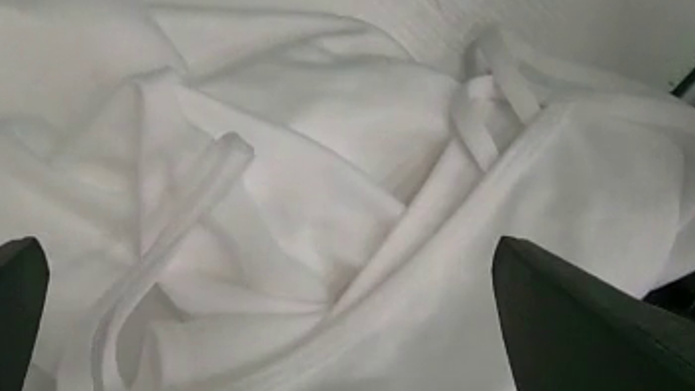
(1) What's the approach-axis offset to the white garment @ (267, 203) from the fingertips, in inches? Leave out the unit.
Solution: 2.5
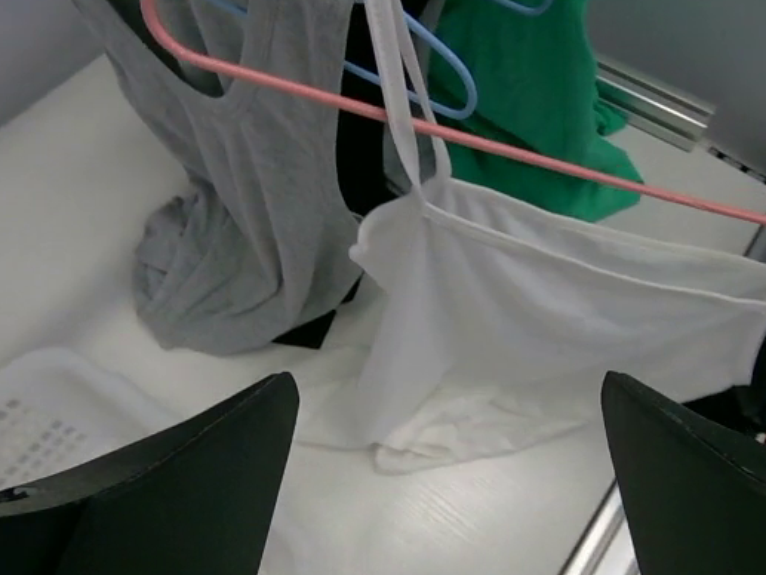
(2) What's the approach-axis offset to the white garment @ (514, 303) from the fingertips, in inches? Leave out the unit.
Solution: 5.1
